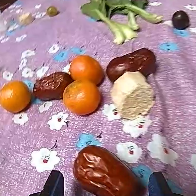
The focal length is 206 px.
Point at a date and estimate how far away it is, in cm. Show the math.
Position in the image: (105, 178)
Endpoints: (92, 194), (121, 161)
Apparent span = sqrt((121 - 92)^2 + (194 - 161)^2) = 44 px
True span: about 2.7 cm
Distance = focal length * true span / apparent span = 206 * 2.7 / 44 = 12.6 cm
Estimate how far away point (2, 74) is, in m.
0.27
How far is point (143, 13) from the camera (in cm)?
27.8
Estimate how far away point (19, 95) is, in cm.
19.5
